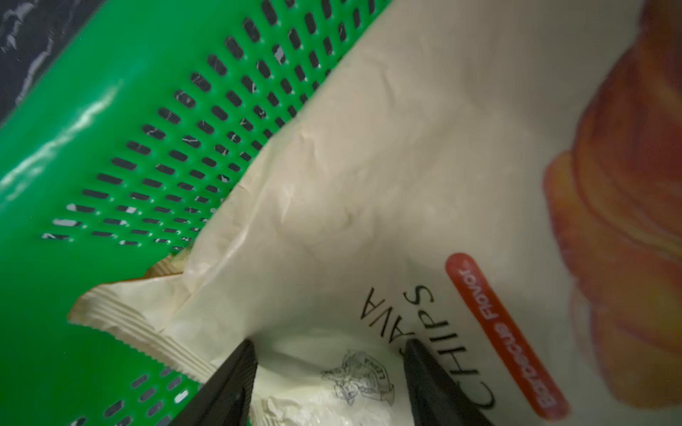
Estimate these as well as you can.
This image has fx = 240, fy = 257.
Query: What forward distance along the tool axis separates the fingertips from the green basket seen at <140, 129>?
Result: 2.1 cm.
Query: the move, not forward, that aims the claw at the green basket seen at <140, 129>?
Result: Left by 6.5 cm, up by 7.6 cm.
